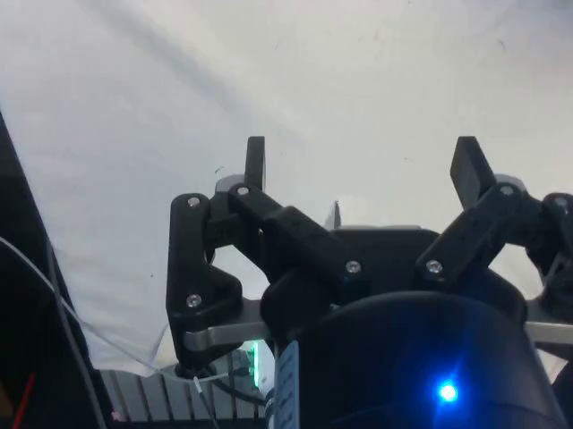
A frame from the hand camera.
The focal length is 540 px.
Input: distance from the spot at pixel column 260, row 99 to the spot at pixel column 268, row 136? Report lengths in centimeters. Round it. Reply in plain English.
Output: Straight-line distance, the spot at pixel column 260, row 99 to the spot at pixel column 268, row 136: 5 centimeters.
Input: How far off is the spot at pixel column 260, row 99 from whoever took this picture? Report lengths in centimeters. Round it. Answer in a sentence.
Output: The spot at pixel column 260, row 99 has a depth from the camera of 60 centimeters.
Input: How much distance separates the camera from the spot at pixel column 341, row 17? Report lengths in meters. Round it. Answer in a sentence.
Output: The spot at pixel column 341, row 17 lies at roughly 0.54 meters from the camera.
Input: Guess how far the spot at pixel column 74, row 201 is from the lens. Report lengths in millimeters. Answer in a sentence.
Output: The spot at pixel column 74, row 201 has a depth from the camera of 691 millimeters.
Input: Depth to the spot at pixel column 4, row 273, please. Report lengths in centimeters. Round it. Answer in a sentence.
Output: The spot at pixel column 4, row 273 appears at a camera distance of 132 centimeters.
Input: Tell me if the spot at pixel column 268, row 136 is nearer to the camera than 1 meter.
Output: yes
